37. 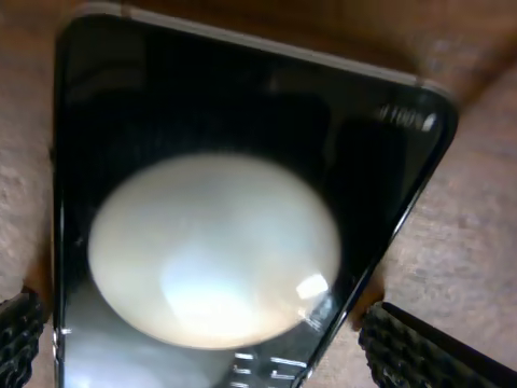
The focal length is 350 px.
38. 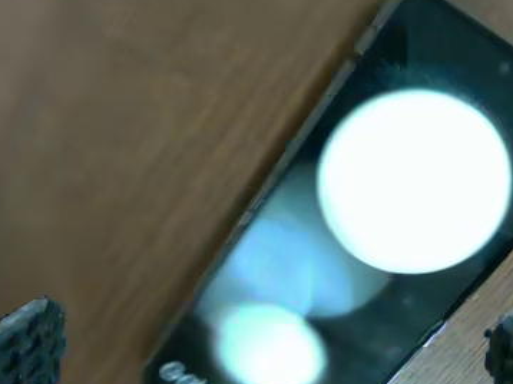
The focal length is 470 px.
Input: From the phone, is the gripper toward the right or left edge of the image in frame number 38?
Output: Left.
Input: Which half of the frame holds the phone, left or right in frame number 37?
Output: Left.
